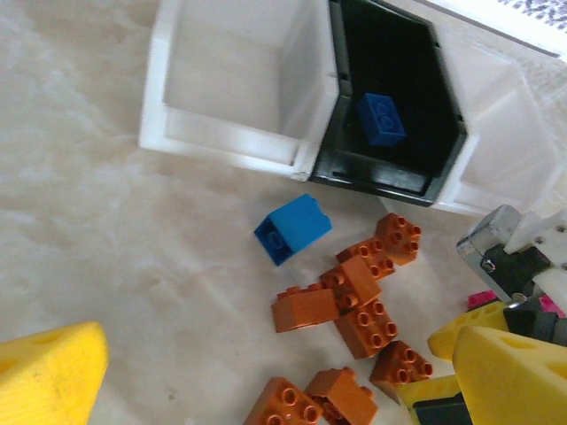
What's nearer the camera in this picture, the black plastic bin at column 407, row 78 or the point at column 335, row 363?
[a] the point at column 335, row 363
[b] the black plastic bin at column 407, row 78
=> a
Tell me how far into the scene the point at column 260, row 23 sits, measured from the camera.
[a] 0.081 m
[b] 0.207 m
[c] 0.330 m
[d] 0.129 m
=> c
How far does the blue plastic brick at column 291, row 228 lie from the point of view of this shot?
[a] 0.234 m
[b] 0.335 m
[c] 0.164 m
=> a
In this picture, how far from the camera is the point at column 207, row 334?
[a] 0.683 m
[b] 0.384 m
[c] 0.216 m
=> c
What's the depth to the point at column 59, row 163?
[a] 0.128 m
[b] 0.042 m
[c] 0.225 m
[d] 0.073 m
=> c
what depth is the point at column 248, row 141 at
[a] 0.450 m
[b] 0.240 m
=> b
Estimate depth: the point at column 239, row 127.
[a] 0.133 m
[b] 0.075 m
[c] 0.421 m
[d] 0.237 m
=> d
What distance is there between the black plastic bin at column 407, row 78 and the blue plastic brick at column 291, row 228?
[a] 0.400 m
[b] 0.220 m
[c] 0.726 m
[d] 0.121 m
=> b
